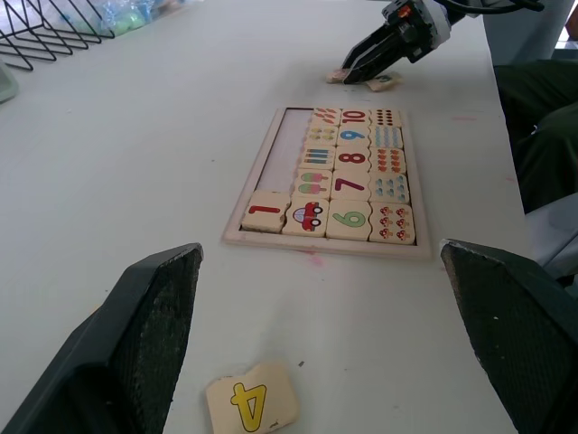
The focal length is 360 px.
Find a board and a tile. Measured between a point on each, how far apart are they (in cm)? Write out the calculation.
Board: pixel (362, 183), depth ≈ 26.1 cm
Tile: pixel (256, 402), depth ≈ 14.9 cm
Difference in the image plane ≈ 12.3 cm
Depth difference = 26.1 − 14.9 = 11.2 cm
Straight-line distance = √(difference in the image plane² + depth difference²) = √(12.3² + 11.2²) = 16.6 cm
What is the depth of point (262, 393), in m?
0.152
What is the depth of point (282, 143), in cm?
30.9
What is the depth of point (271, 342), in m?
0.175
